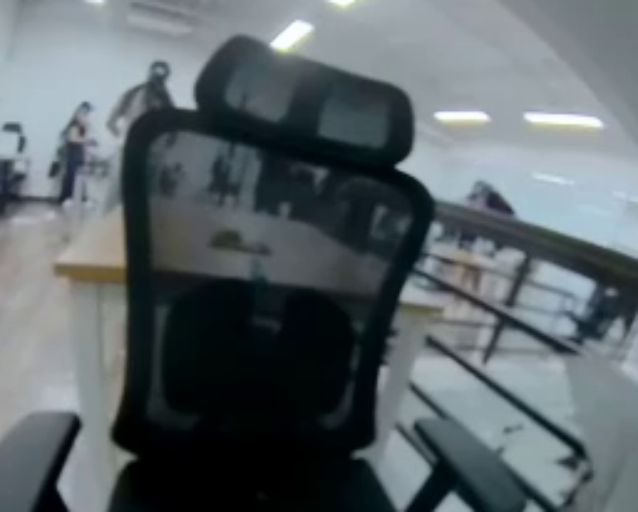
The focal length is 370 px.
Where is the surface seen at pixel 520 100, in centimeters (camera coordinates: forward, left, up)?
(489.1, -263.8, 237.0)

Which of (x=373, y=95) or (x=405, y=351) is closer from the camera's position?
(x=373, y=95)

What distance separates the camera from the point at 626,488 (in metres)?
0.097

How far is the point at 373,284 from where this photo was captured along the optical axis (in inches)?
26.98

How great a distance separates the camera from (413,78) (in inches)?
217.82

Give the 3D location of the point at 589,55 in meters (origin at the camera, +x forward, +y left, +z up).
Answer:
(1.823, -1.431, 1.298)

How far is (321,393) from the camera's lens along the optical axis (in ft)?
2.109

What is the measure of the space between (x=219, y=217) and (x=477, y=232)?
0.645 m

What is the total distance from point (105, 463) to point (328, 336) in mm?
549

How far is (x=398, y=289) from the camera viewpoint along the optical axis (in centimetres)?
68.4

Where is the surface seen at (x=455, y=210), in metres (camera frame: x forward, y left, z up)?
(1.040, -0.375, 0.144)

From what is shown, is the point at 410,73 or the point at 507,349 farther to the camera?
the point at 410,73

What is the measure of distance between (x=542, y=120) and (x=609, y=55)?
3497 millimetres

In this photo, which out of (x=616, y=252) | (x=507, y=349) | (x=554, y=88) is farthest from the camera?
(x=554, y=88)

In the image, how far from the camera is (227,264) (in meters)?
0.619

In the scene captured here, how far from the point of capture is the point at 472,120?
5.768m

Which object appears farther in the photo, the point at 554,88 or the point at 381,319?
the point at 554,88

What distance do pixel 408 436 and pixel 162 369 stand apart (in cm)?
84.0

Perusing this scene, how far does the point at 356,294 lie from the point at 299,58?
1.381ft

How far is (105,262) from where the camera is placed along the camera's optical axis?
0.628 m

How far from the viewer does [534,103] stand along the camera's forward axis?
4.743 meters

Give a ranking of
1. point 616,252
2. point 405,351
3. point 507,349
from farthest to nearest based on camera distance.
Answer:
point 507,349
point 405,351
point 616,252

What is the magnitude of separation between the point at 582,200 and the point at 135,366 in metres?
5.905
